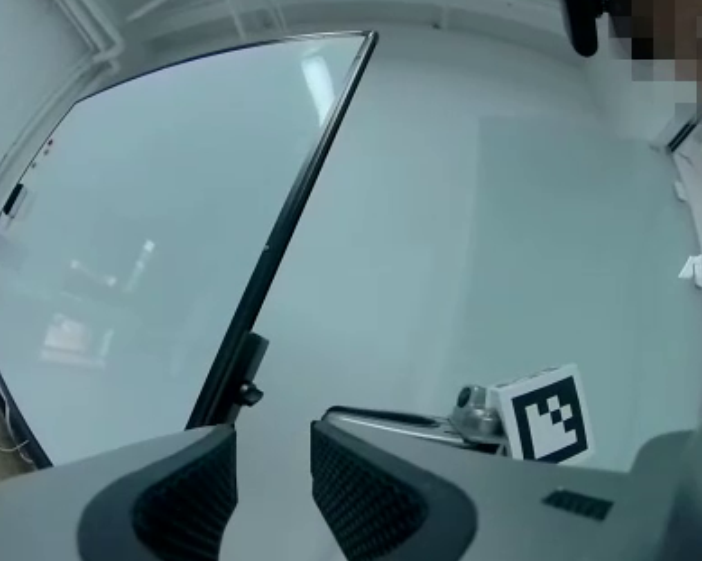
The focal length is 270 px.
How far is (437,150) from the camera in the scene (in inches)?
39.66

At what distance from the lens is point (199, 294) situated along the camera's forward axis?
0.268 meters

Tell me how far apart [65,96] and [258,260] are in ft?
8.961

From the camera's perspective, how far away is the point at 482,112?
1.070 metres

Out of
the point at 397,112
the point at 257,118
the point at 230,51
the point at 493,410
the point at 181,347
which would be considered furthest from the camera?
the point at 397,112

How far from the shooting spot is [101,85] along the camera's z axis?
1423 millimetres

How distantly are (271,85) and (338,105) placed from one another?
0.534ft

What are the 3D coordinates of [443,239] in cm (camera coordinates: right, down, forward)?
(29.0, -12.9, 87.7)

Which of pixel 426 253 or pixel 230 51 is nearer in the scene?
pixel 230 51

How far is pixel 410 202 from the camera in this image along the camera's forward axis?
0.929m

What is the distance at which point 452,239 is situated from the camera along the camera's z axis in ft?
2.868

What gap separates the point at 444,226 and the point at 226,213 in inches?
29.29

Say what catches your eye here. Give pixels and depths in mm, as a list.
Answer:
- glossy whiteboard [157,239]: 300 mm

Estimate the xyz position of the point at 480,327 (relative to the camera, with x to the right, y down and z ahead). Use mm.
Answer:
(371, 127, 774)

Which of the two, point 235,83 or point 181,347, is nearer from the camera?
point 181,347

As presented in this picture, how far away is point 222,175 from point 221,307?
195 millimetres

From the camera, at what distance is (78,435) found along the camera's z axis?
0.196 m

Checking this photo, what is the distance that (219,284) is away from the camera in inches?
10.69
